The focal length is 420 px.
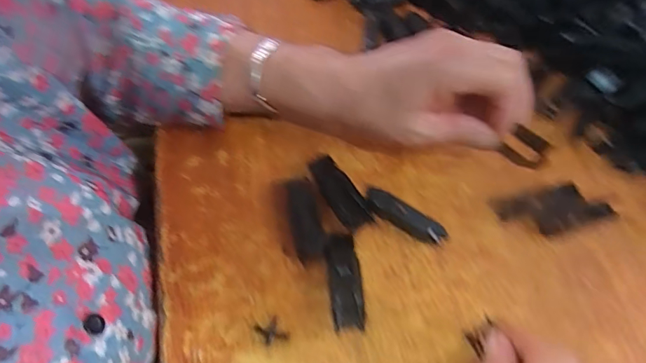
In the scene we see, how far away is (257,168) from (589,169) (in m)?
0.266

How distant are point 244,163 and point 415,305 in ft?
0.557

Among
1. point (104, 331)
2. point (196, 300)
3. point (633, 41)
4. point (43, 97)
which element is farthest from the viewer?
point (633, 41)

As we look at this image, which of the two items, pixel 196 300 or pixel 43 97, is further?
pixel 196 300

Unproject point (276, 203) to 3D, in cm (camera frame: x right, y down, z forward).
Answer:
(-3.6, 1.7, 32.2)

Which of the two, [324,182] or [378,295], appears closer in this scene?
[378,295]

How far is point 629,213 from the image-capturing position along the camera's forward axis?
31.9 centimetres

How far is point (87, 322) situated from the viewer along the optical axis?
220mm

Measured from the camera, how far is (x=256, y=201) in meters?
0.324

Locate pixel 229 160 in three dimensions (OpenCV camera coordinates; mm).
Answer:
(-75, -17, 338)

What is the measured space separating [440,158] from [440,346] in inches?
5.71

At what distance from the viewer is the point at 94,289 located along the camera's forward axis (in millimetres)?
235

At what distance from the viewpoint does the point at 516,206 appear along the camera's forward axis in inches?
12.53

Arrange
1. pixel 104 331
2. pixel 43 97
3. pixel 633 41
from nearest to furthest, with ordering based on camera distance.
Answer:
pixel 104 331 < pixel 43 97 < pixel 633 41

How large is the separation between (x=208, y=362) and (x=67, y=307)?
0.097 metres

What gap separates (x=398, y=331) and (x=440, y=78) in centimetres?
16.9

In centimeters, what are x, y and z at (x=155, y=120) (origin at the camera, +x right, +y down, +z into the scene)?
(-13.4, -4.8, 33.5)

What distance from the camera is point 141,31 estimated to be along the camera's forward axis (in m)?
0.304

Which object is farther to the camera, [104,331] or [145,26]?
[145,26]

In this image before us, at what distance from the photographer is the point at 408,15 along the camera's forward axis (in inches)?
15.24

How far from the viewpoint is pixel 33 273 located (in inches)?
8.32

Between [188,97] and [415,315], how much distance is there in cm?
22.6

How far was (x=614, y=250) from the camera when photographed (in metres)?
0.308
